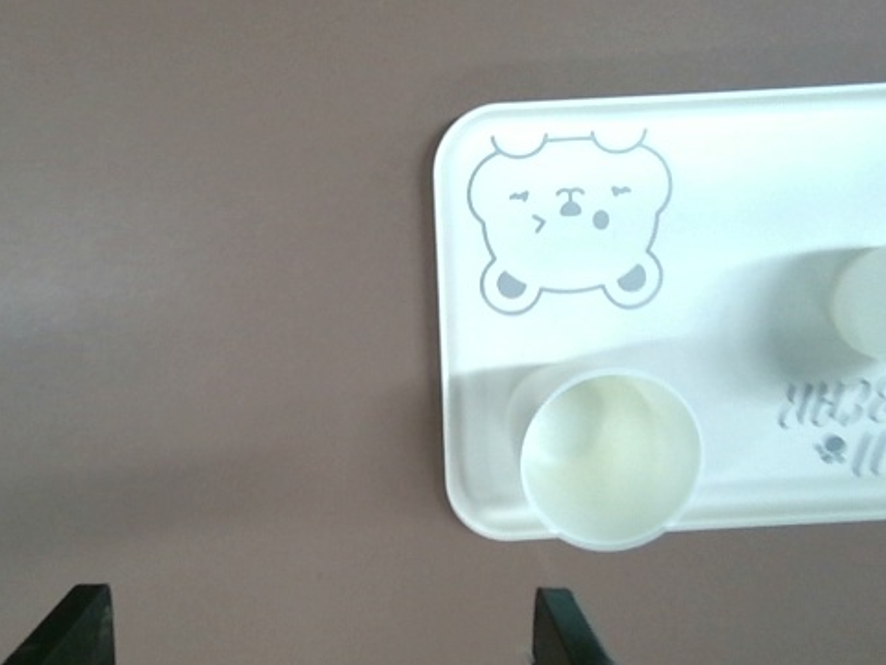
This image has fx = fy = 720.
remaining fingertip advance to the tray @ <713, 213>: 20.9 centimeters.
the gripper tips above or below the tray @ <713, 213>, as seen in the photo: Below.
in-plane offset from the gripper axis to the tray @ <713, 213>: Right by 18.6 centimeters, then up by 11.7 centimeters.
